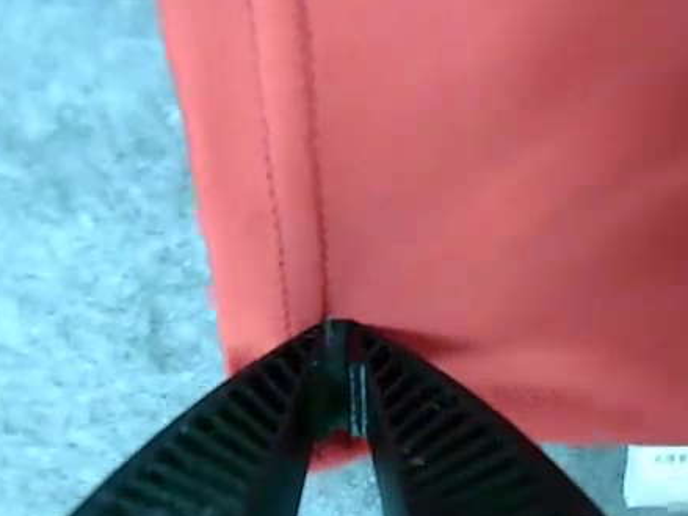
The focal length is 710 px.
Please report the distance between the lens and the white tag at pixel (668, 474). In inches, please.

roughly 5.7in

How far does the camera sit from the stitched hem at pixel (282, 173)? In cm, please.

roughly 10.8cm

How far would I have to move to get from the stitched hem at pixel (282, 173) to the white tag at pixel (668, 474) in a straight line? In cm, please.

roughly 10.2cm

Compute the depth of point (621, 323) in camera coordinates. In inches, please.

roughly 4.8in

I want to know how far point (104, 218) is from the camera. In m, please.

roughly 0.114m

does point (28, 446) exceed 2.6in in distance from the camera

yes

